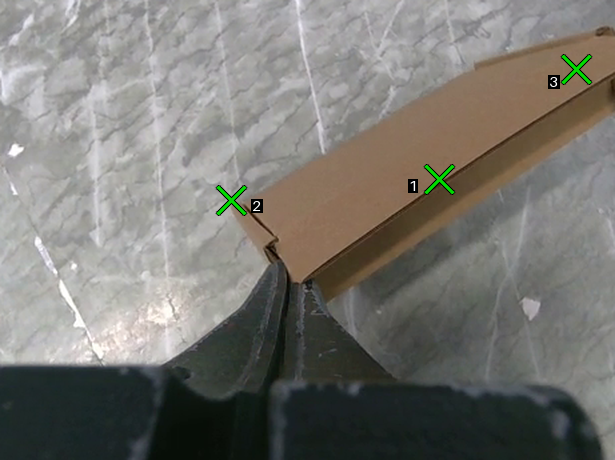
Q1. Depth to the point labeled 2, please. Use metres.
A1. 0.237 m

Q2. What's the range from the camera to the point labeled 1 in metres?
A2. 0.139 m

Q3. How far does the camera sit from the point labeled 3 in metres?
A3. 0.152 m

